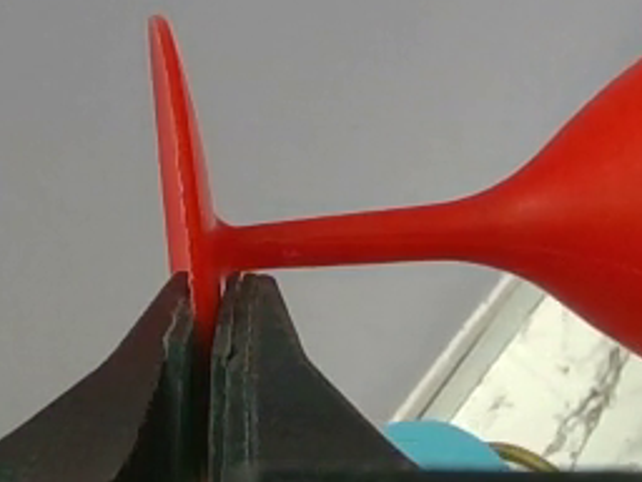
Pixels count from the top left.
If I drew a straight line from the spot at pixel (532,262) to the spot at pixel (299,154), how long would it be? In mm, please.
418 mm
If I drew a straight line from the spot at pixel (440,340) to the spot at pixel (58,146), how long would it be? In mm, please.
320 mm
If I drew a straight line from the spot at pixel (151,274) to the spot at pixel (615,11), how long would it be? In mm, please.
337 mm
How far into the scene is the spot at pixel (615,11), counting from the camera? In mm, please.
630 mm
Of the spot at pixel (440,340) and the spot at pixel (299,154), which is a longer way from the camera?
The spot at pixel (440,340)
